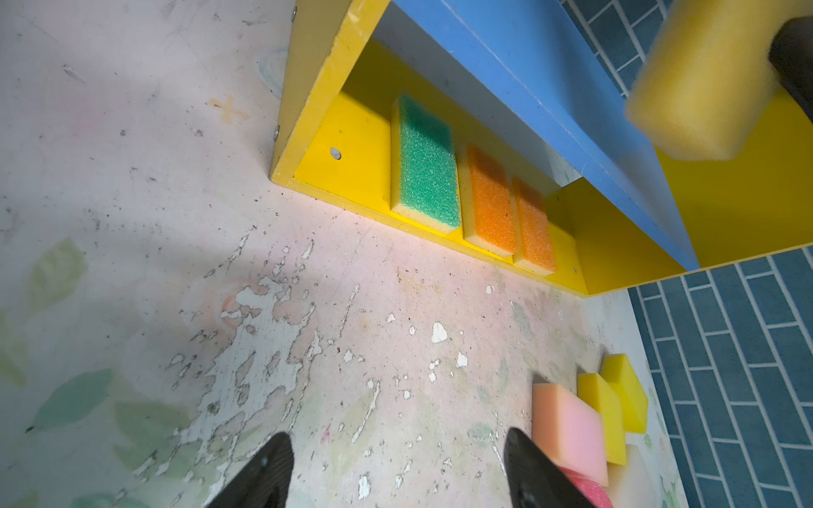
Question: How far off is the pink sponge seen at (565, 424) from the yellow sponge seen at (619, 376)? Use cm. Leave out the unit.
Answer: 20.0

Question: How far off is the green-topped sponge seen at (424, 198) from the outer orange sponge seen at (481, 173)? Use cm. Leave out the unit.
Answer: 10.8

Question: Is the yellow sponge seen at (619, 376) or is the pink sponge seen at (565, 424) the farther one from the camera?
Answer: yellow sponge

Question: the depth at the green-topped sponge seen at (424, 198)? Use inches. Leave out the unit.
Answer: 9.8

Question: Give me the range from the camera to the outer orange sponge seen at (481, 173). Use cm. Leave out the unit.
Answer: 31.9

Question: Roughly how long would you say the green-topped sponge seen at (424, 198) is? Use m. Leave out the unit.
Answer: 0.114

